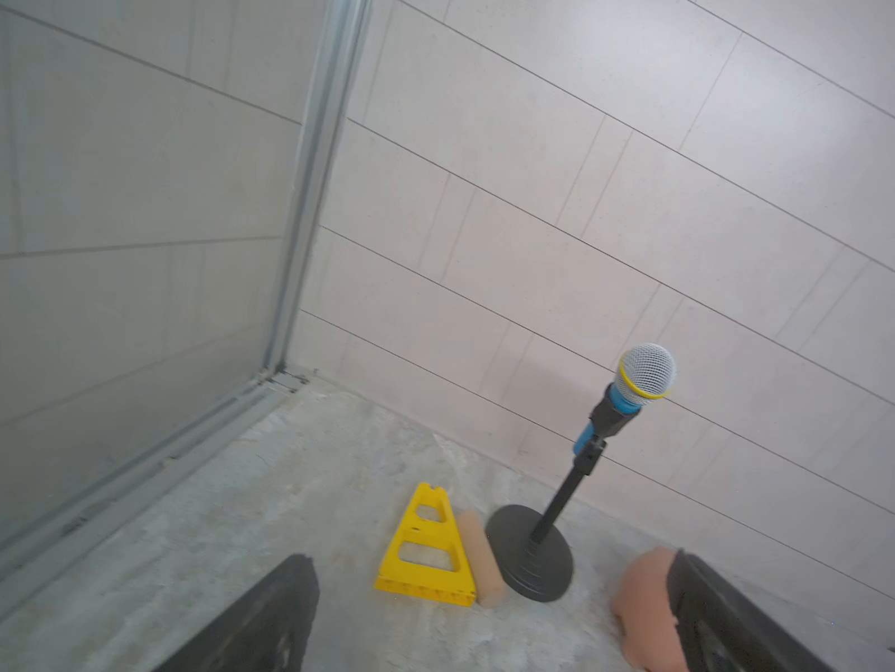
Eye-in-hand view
Q1. Taking the beige roll as the fixed target, in which direction, right or left, must the peach pig travel within the frame?
A1. Left.

Q2. In camera-relative terms, what left/right, up/down and forward/back movement carries the peach pig located at (642, 600) to the position of the black round stand located at (530, 556)?
A2. Left: 10.8 cm, up: 1.9 cm, forward: 4.3 cm.

